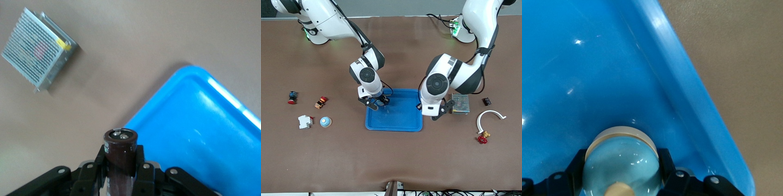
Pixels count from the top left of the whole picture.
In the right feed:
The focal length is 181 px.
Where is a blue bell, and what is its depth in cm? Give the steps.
Pixel: (620, 157)
Opposite edges: (584, 163), (659, 163)
Span in the image = 659 - 584 = 75 px
True span: about 5.3 cm
Depth = focal length * true span / span in the image = 181 * 5.3 / 75 = 12.8 cm
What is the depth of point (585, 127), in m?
0.160
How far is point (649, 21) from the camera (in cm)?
11.4
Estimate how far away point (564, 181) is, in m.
0.106
